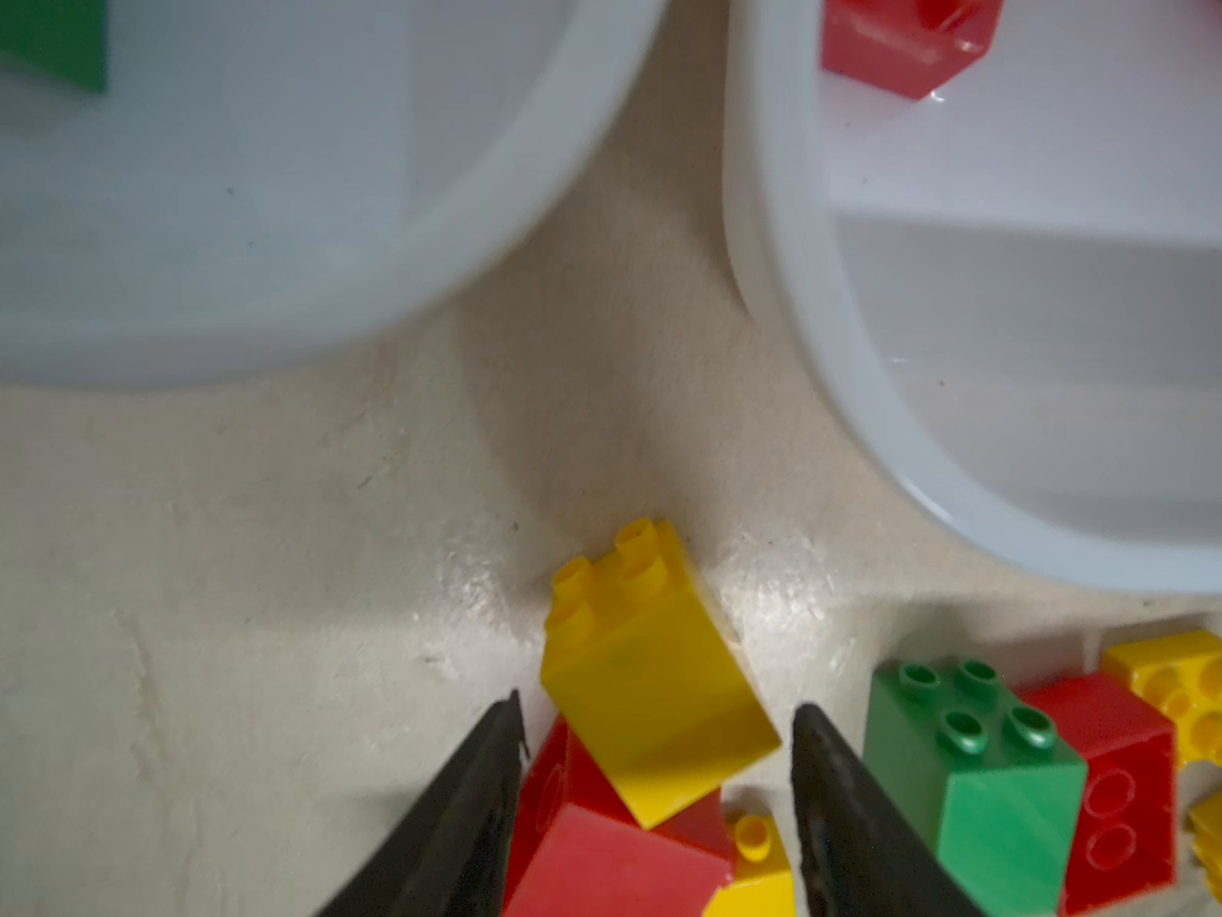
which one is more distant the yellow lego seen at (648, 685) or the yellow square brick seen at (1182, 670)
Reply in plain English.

The more distant is the yellow square brick.

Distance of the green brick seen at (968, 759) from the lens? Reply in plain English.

Its depth is about 111mm.

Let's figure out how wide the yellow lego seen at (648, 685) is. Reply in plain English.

34mm

